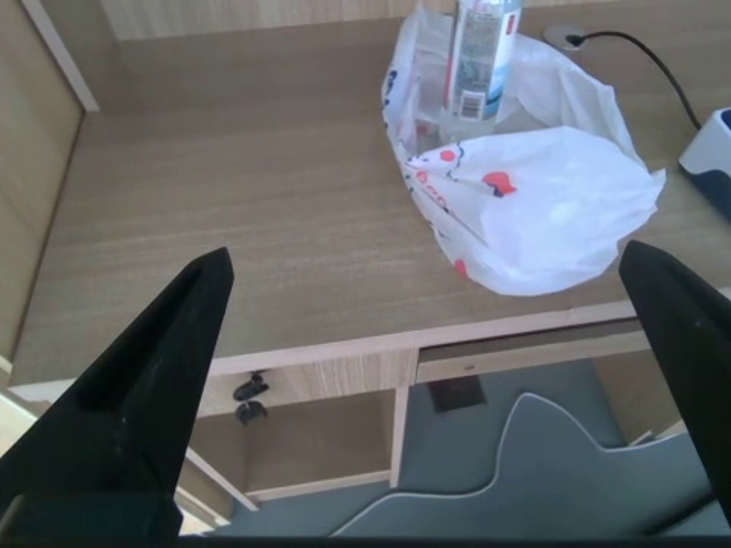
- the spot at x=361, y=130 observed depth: 21.3 inches
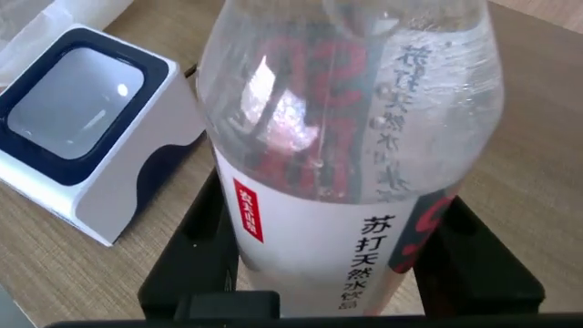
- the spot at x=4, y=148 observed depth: 6.3 inches
